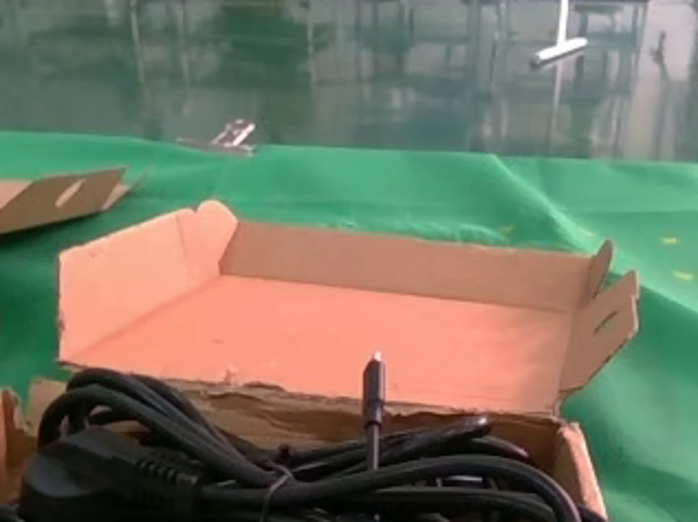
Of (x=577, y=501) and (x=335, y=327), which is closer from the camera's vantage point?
(x=577, y=501)

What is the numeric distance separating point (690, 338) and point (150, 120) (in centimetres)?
263.7

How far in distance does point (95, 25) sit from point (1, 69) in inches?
25.42

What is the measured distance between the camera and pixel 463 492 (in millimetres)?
285

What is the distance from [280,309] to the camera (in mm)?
491

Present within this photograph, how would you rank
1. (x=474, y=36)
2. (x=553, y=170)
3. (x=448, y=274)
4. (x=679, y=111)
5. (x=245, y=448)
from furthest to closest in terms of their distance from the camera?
(x=474, y=36) → (x=679, y=111) → (x=553, y=170) → (x=448, y=274) → (x=245, y=448)

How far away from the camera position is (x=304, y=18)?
398.1cm

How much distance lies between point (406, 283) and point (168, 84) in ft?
9.43

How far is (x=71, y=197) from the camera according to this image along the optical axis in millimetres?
560

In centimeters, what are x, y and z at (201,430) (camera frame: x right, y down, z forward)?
(-5.2, 6.1, 30.7)

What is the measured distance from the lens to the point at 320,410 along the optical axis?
35.8 cm

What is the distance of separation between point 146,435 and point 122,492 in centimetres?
3.6

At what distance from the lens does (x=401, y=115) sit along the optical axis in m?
2.90

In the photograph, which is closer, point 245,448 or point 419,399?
point 245,448

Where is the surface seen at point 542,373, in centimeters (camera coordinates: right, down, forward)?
(9.5, 5.5, 41.7)

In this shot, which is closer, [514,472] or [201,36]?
[514,472]

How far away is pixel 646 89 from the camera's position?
9.983 ft

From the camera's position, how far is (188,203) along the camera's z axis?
25.34 inches

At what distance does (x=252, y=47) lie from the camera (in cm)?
363.3

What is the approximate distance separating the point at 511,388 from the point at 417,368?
0.05m

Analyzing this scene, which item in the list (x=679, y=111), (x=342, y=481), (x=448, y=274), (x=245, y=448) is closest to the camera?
(x=342, y=481)

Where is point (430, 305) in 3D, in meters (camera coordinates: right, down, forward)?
(0.048, 0.026, 0.505)

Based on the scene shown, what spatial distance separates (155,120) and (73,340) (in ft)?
8.54
